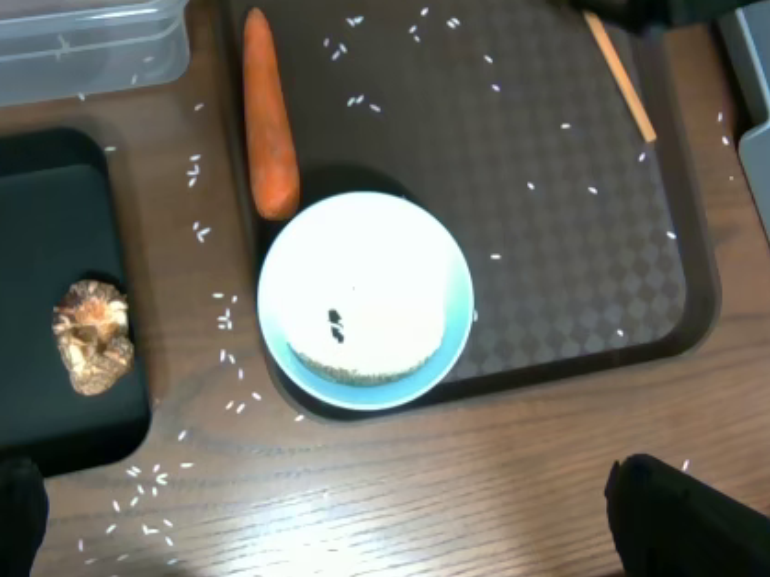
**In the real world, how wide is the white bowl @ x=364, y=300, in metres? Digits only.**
0.120

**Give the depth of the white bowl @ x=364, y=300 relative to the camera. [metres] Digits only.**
0.362

